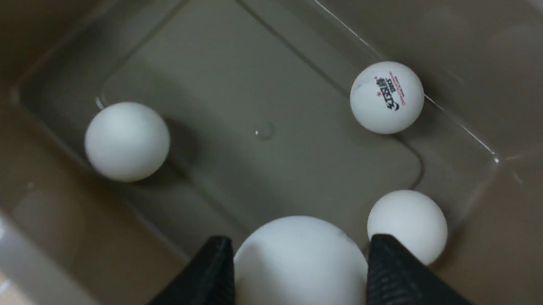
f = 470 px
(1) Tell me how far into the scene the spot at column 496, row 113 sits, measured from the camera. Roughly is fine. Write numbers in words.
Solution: Twenty-seven centimetres.
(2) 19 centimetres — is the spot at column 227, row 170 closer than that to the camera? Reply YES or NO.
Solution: NO.
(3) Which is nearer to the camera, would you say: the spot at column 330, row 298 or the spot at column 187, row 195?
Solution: The spot at column 330, row 298.
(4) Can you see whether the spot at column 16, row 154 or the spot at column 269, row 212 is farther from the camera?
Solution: The spot at column 269, row 212.
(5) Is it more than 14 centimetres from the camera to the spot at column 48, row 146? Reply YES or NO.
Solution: YES.
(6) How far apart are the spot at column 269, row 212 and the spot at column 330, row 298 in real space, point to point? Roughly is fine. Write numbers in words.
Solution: Fifteen centimetres.
